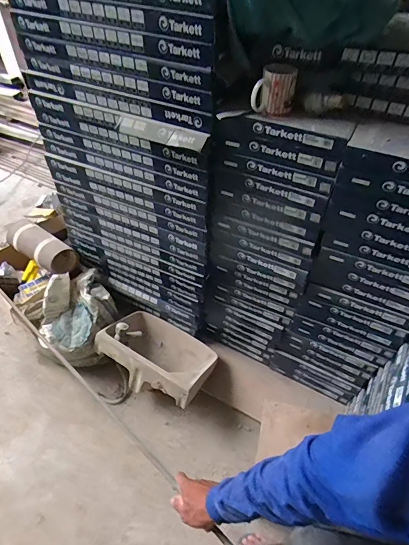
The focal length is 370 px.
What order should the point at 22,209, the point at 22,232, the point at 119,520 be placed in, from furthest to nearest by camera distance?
the point at 22,209 → the point at 22,232 → the point at 119,520

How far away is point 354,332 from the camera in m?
1.178

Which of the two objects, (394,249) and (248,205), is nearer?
(394,249)

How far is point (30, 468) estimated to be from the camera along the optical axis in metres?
1.287

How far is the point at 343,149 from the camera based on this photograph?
2.687 ft

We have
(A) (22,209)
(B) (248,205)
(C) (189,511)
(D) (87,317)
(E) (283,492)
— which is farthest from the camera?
(A) (22,209)

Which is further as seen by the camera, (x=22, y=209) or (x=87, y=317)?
(x=22, y=209)

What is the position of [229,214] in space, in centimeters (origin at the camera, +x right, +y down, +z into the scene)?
(7.6, -17.4, 109.0)

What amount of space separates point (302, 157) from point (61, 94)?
0.738m

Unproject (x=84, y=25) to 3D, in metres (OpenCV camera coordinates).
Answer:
(-0.306, -0.630, 0.934)

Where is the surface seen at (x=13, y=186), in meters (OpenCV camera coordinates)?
(-1.307, -0.589, 2.507)

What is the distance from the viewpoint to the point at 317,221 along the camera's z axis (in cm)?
97.4

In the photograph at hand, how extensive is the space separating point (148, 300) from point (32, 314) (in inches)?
18.18

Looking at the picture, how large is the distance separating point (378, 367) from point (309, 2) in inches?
41.66

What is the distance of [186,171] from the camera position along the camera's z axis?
1.042 m

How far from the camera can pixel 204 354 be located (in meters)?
1.555

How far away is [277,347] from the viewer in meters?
1.424

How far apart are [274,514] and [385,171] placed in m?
0.695

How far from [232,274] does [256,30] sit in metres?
0.710

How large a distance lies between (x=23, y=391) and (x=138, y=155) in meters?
1.089

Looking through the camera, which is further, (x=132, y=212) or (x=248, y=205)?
(x=132, y=212)

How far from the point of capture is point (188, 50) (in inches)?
32.83

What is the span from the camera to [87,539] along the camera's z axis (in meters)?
1.166
